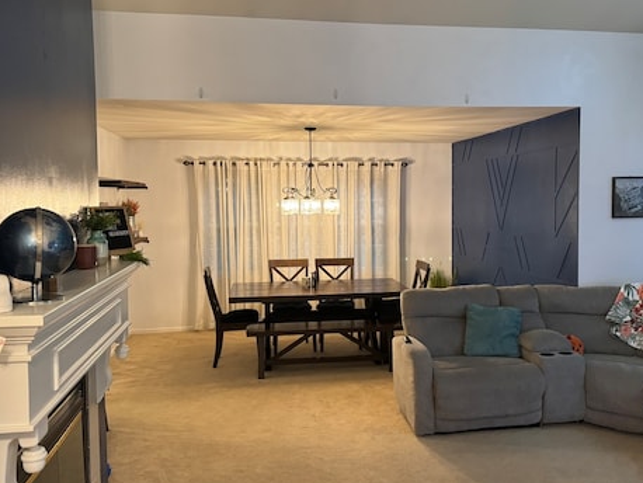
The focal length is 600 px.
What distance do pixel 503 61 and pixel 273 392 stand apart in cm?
316

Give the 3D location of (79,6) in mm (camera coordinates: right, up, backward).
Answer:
(-1150, 1122, -2941)

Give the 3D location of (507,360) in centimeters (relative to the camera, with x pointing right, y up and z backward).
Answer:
(129, -82, -412)

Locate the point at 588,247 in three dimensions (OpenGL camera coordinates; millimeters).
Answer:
(2114, -50, -4641)

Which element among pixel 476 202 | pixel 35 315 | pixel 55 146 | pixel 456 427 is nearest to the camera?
pixel 35 315

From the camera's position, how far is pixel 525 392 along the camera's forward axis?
3921 mm

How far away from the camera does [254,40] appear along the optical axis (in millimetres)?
4186

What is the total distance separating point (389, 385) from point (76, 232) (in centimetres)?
315

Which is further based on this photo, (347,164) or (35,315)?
(347,164)

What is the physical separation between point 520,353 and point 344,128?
107 inches

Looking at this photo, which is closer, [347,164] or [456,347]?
[456,347]

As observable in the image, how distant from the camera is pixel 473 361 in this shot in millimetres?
4106

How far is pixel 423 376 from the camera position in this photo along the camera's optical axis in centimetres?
390

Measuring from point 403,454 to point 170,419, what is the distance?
1.75 m

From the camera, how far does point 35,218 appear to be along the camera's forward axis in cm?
181

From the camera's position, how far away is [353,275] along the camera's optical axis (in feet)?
23.0

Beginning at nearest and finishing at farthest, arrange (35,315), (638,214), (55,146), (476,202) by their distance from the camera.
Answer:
(35,315) → (55,146) → (638,214) → (476,202)

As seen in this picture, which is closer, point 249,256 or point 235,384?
point 235,384

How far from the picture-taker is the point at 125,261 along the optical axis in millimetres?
3076

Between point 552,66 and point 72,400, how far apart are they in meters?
3.92

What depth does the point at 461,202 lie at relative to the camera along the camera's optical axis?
7.22 metres

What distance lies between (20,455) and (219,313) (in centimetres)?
361

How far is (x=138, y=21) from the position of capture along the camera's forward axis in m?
4.09
